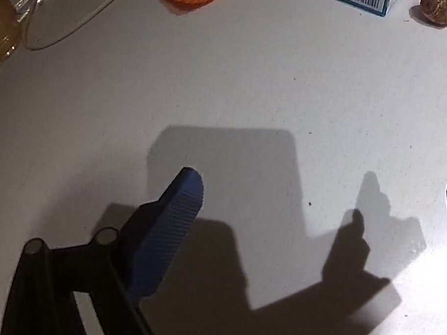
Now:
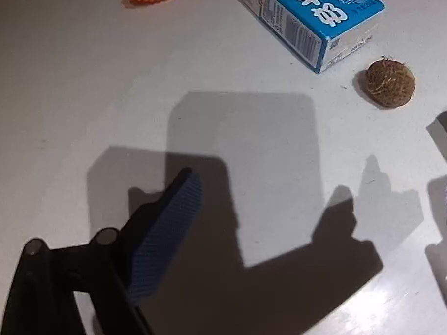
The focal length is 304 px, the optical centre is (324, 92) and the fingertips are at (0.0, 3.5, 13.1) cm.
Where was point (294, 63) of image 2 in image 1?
[361, 13]
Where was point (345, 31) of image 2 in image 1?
out of view
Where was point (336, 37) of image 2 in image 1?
out of view
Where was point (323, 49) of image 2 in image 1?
out of view
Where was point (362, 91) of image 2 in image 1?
[421, 19]
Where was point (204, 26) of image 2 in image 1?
[269, 7]
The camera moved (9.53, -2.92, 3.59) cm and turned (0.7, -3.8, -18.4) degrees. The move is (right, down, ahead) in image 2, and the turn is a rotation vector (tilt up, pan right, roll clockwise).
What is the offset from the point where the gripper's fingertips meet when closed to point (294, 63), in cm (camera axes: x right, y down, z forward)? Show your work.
In image 1: (361, 13)
Lens distortion: small
Without the rotation = (361, 13) rotated by (-0.7, 3.8, 18.4) degrees = (404, 35)
Shift in x = 404 - 294 = 110 px
Pixels from centre = 404 - 324 = 80 px
Depth = (focal length * move right - pixels from centre * move ahead) / shift = (304 * 9.53 - 80 * 3.59) / 110 = (2897.12 - 287.2) / 110 = 2609.92 / 110 = 23.7 cm
Right of the camera = (x - centre x) * depth / focal length = (294 - 324) * 23.7 / 304 = -2.3 cm
Down from the camera = (y - centre y) * depth / focal length = (63 - 92) * 23.7 / 304 = -2.3 cm
From the fingertips = (right, down, depth) - fingertips = (-2.3, -2.3, 23.7) - (0.0, 3.5, 13.1) = (-2.3, -5.8, 10.6) cm
Between the fingers? no
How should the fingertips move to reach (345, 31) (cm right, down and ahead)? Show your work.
In image 1: out of view, so can't triangulate
Depth by eye ≈ 20.4 cm
Right of the camera = (x - centre x) * depth / focal length = (345 - 324) * 20.4 / 304 = 1.4 cm
Down from the camera = (y - centre y) * depth / focal length = (31 - 92) * 20.4 / 304 = -4.1 cm
From the fingertips = (right, down, depth) - fingertips = (1.4, -4.1, 20.4) - (0.0, 3.5, 13.1) = (1.4, -7.6, 7.3) cm
Between the fingers? no
